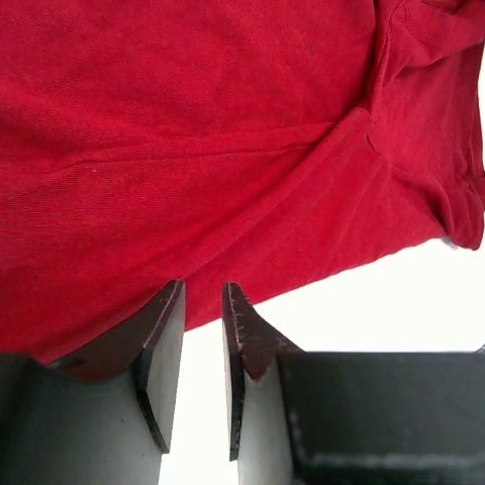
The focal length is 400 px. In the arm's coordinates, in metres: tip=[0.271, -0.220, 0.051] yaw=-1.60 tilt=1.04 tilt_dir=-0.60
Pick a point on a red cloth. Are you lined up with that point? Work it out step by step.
Red cloth: at (101, 151)
Spot straight below the gripper: (152, 280)
Gap right in the picture: about -0.023 m
Gap up in the picture: about 0.053 m
Picture right, in the arm's axes = (cos(yaw), sin(yaw)) = (cos(-1.60), sin(-1.60)) = (-0.029, -1.000)
Picture up, in the arm's axes = (-sin(yaw), cos(yaw)) = (1.000, -0.029)
Move = gap right * picture right + gap up * picture up = -0.023 * (-0.029, -1.000) + 0.053 * (1.000, -0.029) = (0.054, 0.021) m
Target = tip + move = (0.271, -0.220) + (0.054, 0.021) = (0.325, -0.199) m
Distance to move = sqrt(0.054^2 + 0.021^2) = 0.058 m
Lined up (within 0.02 m)? 0.058 >= 0.02, so no
